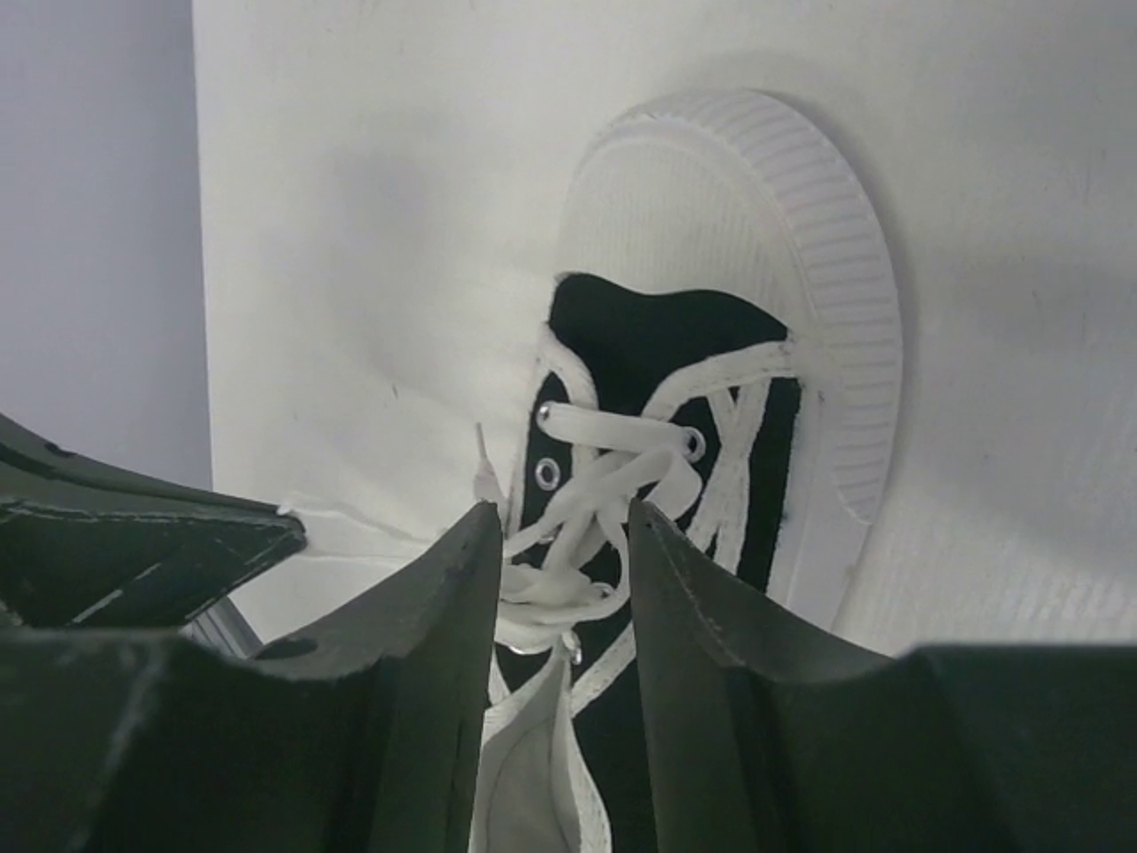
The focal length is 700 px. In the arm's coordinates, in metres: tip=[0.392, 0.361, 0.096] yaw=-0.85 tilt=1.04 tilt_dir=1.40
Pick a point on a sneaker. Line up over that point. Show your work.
Sneaker: at (720, 356)
Spot straight below the gripper: (652, 495)
Gap right in the picture ≈ 0.016 m
Gap up in the picture ≈ 0.034 m
Picture right, in the arm's axes = (cos(yaw), sin(yaw)) = (cos(-0.85), sin(-0.85)) = (0.660, -0.751)
Picture up, in the arm's axes = (-sin(yaw), cos(yaw)) = (0.751, 0.660)
Move = gap right × picture right + gap up × picture up = 0.016 × (0.660, -0.751) + 0.034 × (0.751, 0.660) = (0.036, 0.010) m
Goal = tip + move = (0.392, 0.361) + (0.036, 0.010) = (0.428, 0.371) m
Distance to move = √(0.036² + 0.010²) = 0.037 m
Lined up to begin with (within 0.02 m)? 0.037 ≥ 0.02, so no
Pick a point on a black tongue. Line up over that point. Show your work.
Black tongue: at (633, 338)
Spot straight below the gripper: (652, 495)
Gap right in the picture ≈ -0.011 m
Gap up in the picture ≈ 0.038 m
Picture right, in the arm's axes = (cos(yaw), sin(yaw)) = (cos(-0.85), sin(-0.85)) = (0.660, -0.751)
Picture up, in the arm's axes = (-sin(yaw), cos(yaw)) = (0.751, 0.660)
Move = gap right × picture right + gap up × picture up = -0.011 × (0.660, -0.751) + 0.038 × (0.751, 0.660) = (0.021, 0.033) m
Goal = tip + move = (0.392, 0.361) + (0.021, 0.033) = (0.413, 0.394) m
Distance to move = √(0.021² + 0.033²) = 0.039 m
Lined up to begin with (within 0.02 m)? 0.039 ≥ 0.02, so no
